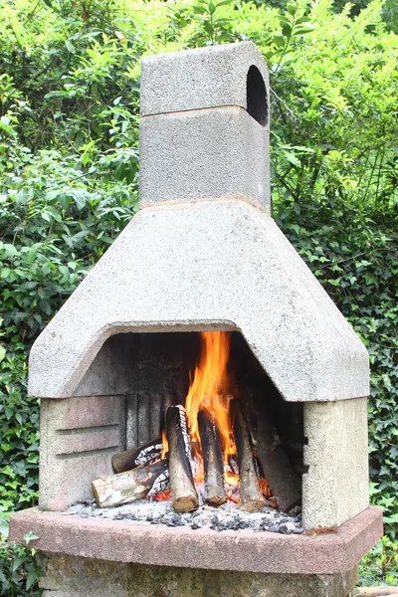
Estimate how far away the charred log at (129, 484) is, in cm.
340.4
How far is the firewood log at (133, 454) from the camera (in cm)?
362.9
